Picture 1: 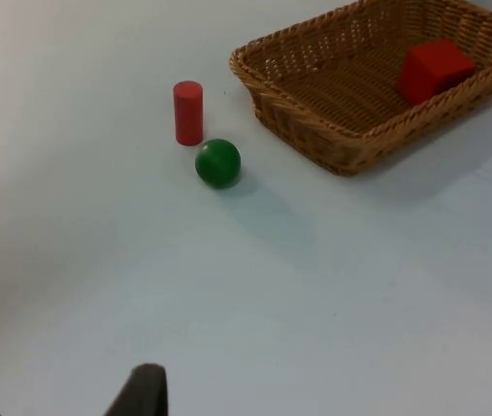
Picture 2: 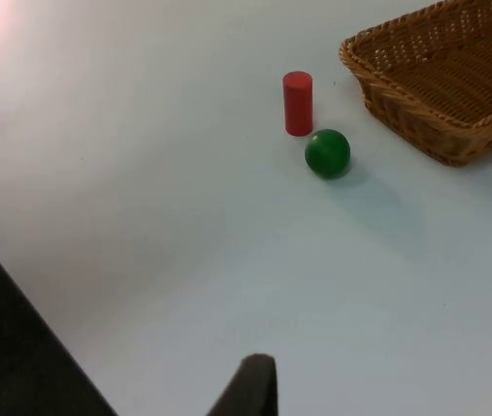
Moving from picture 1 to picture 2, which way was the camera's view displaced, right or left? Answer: left
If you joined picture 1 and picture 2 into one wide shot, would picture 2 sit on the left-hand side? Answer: yes
